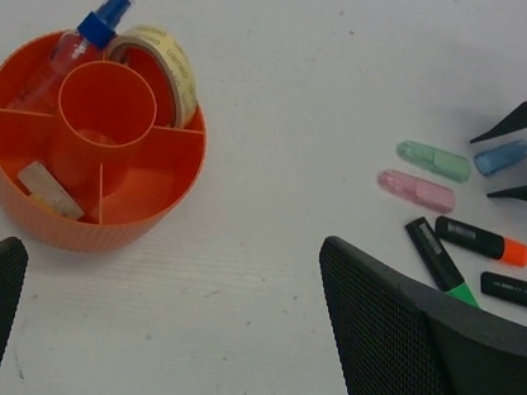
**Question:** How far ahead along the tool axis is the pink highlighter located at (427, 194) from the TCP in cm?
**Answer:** 25.0

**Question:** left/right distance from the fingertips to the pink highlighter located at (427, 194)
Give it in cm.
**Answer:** 25.0 to the right

